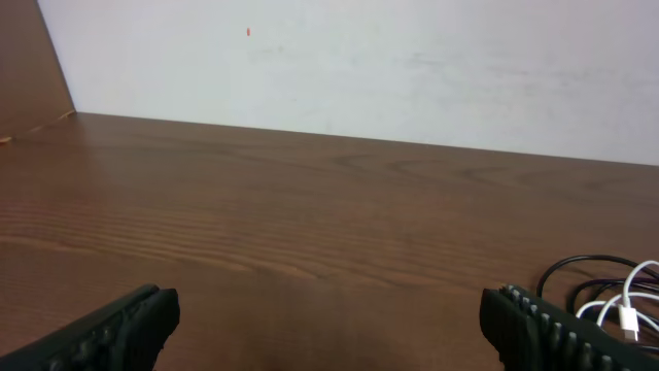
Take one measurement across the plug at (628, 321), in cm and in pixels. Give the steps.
Real size ≈ 2.5 cm
Edge pixels: (627, 307), (631, 339)
Apparent size = √((631 − 627)² + (339 − 307)²) = 32 px
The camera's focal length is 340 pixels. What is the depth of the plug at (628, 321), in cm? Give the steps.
Distance from the camera = focal length × real size ÷ apparent size = 340 × 2.5 ÷ 32 = 26.6 cm
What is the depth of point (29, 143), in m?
0.53
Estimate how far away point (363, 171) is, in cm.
51.8
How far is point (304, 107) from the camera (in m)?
0.61
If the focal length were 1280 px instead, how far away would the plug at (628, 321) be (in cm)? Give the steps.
Distance from the camera = focal length × real size ÷ apparent size = 1280 × 2.5 ÷ 32 = 100.0 cm
